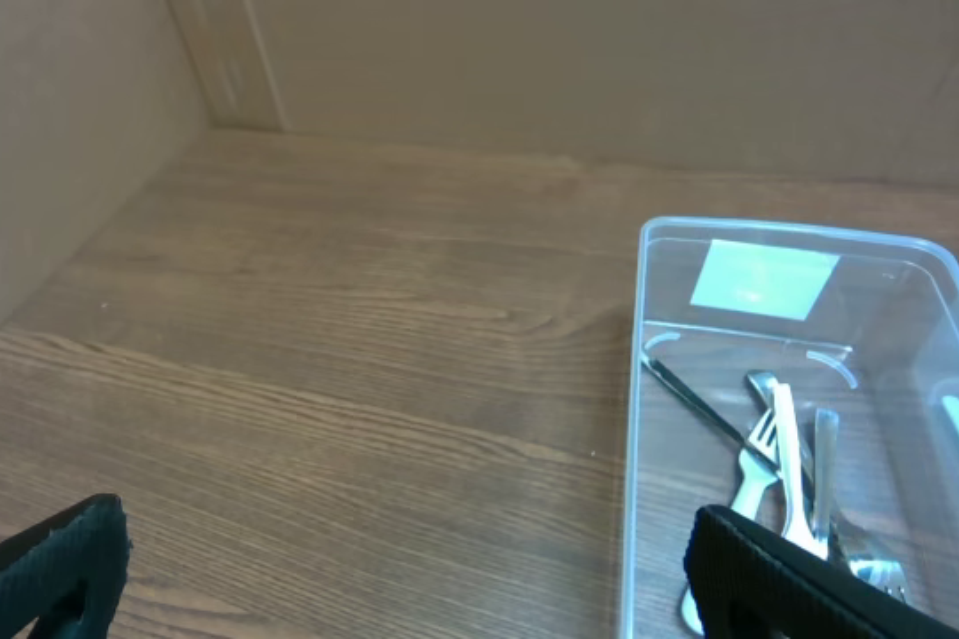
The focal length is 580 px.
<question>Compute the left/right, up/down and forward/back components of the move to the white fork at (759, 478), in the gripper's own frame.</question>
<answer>right: 8.8 inches, down: 7.1 inches, forward: 8.5 inches</answer>
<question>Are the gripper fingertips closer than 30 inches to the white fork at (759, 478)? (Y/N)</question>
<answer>Y</answer>
